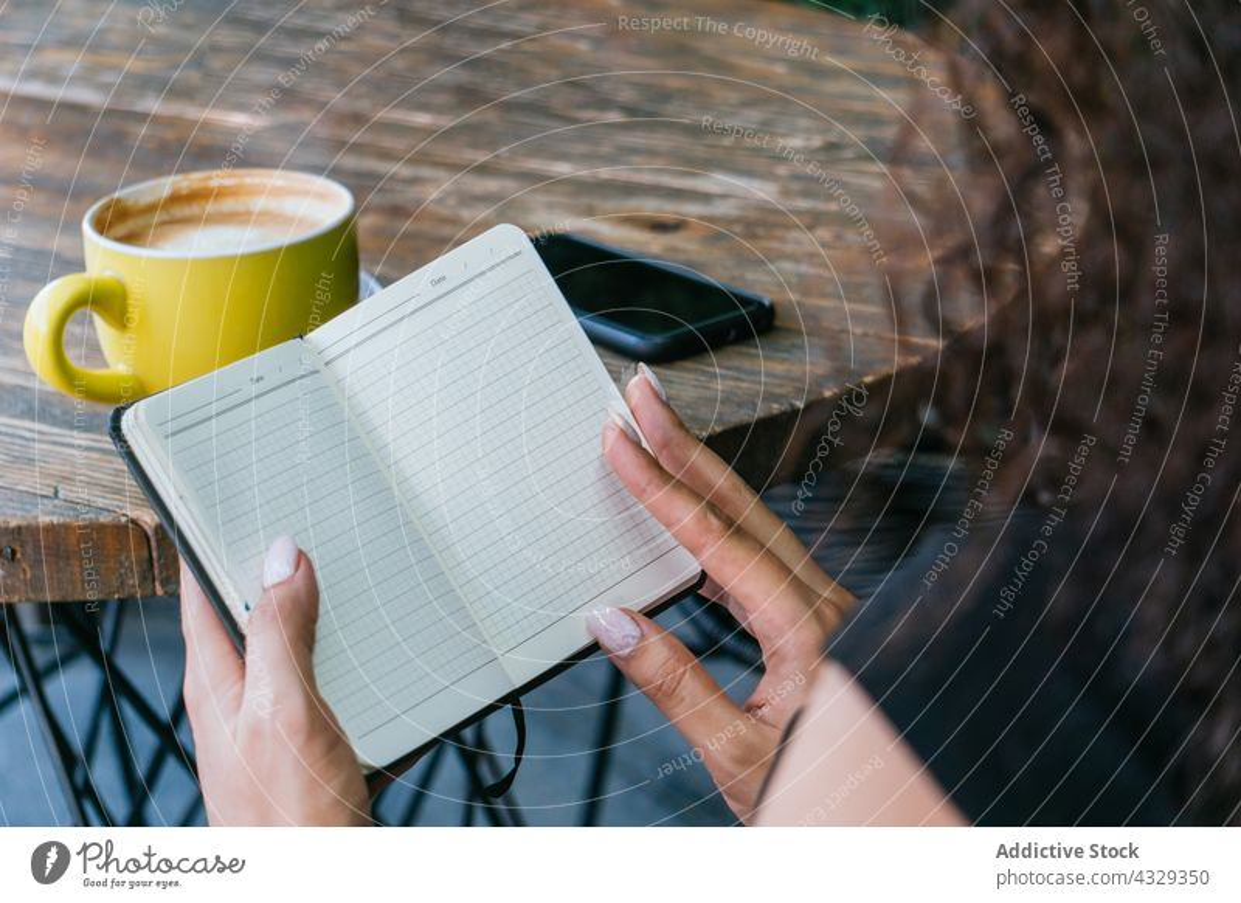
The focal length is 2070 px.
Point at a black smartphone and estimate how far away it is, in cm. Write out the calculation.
Location: (650, 301)
Opposite edges: (539, 255), (762, 332)
Span in pixels = √((762 - 539)² + (332 - 255)²) = 236 px
Actual span ≈ 9.7 cm
Depth = focal length · actual span / span in pixels = 2070 · 9.7 / 236 = 85.1 cm
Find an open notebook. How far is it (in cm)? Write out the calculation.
Location: (414, 491)
Opposite edges: (117, 416), (694, 560)
Span in pixels = √((694 - 117)² + (560 - 416)²) = 595 px
Actual span ≈ 20.9 cm
Depth = focal length · actual span / span in pixels = 2070 · 20.9 / 595 = 72.7 cm
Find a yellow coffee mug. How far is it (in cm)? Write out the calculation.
Location: (197, 278)
Opposite edges: (27, 349), (352, 213)
Span in pixels = √((352 - 27)² + (349 - 213)²) = 352 px
Actual span ≈ 12.9 cm
Depth = focal length · actual span / span in pixels = 2070 · 12.9 / 352 = 75.9 cm
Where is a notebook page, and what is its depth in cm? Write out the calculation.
Location: (503, 444)
Opposite edges: (419, 270), (587, 643)
Span in pixels = √((587 - 419)² + (643 - 270)²) = 409 px
Actual span ≈ 14.7 cm
Depth = focal length · actual span / span in pixels = 2070 · 14.7 / 409 = 74.4 cm
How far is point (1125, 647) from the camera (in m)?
0.795
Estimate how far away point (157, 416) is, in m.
0.696
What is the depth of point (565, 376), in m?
0.766
